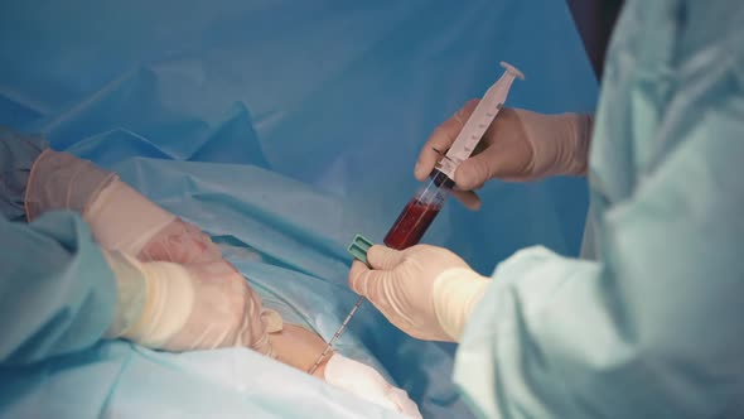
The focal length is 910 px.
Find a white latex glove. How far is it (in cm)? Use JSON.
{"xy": [114, 210], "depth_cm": 72.7}
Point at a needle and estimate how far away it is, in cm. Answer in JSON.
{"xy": [336, 336], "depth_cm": 81.2}
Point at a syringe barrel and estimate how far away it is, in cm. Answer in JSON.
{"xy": [419, 212], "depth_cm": 82.6}
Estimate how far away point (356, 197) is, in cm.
98.2
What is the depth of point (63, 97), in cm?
92.5
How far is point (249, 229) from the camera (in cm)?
91.5
